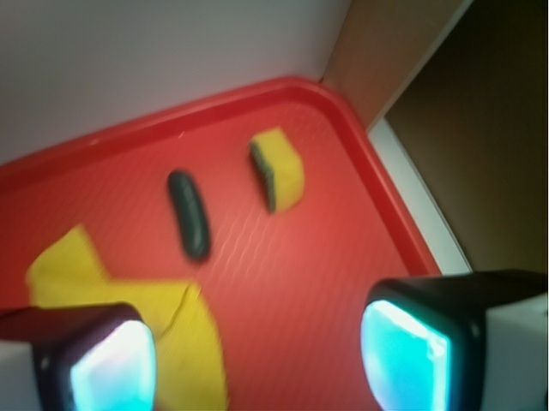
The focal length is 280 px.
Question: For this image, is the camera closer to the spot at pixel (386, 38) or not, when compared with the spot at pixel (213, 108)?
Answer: Yes

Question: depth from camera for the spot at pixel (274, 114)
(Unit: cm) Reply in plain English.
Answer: I'd estimate 29 cm.

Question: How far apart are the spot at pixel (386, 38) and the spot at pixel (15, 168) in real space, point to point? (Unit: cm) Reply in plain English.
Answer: Just about 33 cm.

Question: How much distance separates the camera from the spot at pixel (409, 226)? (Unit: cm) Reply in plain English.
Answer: I'd estimate 24 cm.

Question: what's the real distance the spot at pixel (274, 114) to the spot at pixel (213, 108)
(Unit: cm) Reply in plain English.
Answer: roughly 6 cm

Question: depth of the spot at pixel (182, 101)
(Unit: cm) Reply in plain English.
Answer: 27 cm or so.

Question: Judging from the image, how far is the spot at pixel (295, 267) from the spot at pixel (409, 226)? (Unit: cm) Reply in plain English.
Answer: 11 cm

